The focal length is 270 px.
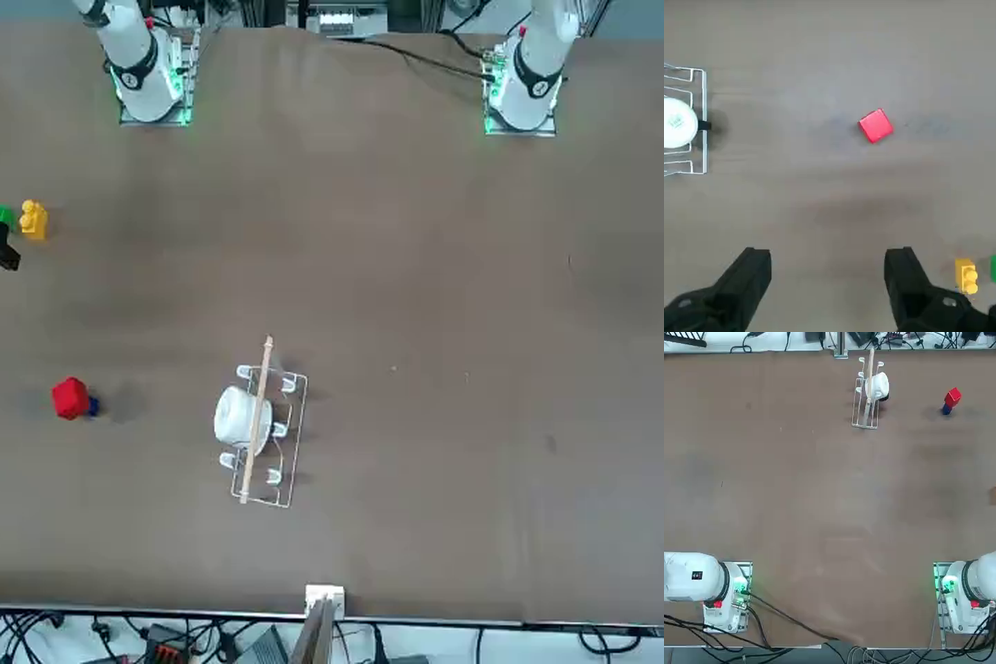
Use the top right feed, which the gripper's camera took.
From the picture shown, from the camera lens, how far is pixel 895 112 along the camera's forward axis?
1.911 feet

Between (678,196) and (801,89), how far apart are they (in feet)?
1.237

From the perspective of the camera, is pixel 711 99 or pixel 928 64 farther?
pixel 711 99

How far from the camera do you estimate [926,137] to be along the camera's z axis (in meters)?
0.586

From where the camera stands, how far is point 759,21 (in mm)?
573

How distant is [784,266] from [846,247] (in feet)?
0.523

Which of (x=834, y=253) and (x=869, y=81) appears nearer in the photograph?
(x=869, y=81)

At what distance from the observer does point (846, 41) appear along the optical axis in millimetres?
568

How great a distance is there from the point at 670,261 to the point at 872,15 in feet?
2.388

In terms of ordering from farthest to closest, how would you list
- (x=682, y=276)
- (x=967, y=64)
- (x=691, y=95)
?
(x=682, y=276)
(x=691, y=95)
(x=967, y=64)

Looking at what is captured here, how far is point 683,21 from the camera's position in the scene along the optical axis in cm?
58.3

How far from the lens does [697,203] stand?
637mm

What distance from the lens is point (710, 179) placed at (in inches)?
24.70

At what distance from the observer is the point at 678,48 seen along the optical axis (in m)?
0.591

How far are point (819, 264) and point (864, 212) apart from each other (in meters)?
0.169

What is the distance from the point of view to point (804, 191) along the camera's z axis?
619 mm

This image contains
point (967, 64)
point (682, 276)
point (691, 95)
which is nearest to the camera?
point (967, 64)

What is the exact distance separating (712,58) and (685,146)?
0.663ft

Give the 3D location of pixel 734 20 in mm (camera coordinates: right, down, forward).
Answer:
(-200, -307, 576)

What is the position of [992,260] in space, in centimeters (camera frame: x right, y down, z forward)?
(39.0, 22.6, 60.9)

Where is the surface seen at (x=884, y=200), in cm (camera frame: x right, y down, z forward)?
(12.7, 7.9, 61.1)

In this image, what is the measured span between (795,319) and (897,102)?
578 mm

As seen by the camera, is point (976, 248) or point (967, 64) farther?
point (976, 248)
